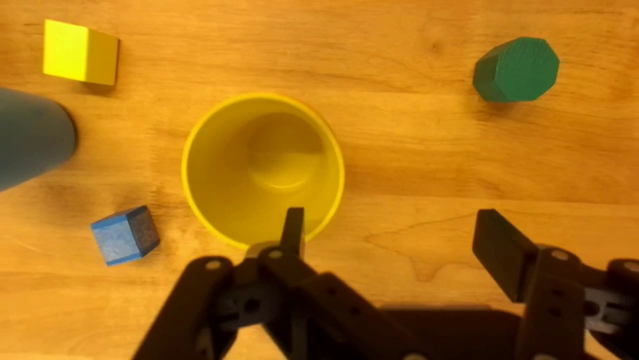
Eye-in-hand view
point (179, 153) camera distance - 28.0 cm.
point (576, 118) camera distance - 26.7 cm.
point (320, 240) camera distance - 29.1 cm.
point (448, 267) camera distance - 29.3 cm.
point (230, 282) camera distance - 11.0 cm.
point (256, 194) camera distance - 25.9 cm.
